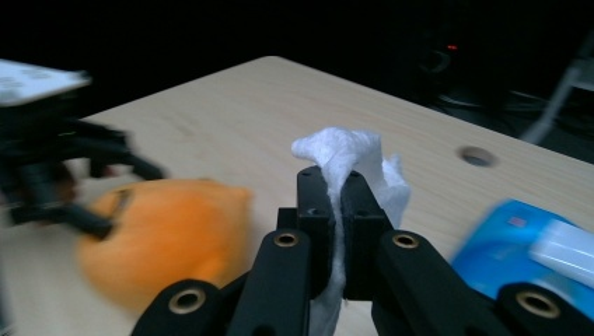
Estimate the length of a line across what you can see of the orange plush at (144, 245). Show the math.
Real size ~ 12.8 cm
Edge pixels: (79, 245), (247, 245)
Apparent size = 247 - 79 = 168 px
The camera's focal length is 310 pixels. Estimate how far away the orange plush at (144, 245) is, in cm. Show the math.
Depth = focal length * real size / apparent size = 310 * 12.8 / 168 = 23.6 cm
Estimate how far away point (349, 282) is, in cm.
7.9
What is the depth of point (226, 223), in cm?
24.9
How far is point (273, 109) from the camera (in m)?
0.537
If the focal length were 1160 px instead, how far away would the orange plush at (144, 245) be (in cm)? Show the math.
Depth = focal length * real size / apparent size = 1160 * 12.8 / 168 = 88.4 cm
